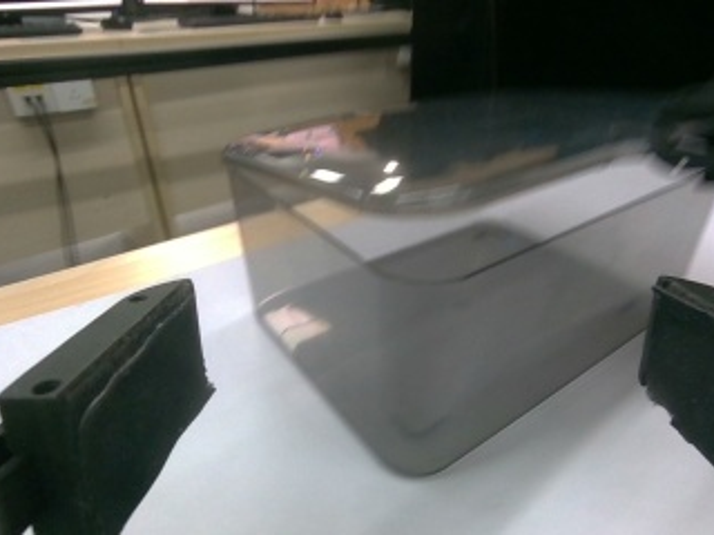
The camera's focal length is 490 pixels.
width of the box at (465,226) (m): 0.245
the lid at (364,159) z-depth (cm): 23.3
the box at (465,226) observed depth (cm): 40.2
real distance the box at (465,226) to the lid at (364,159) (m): 0.187
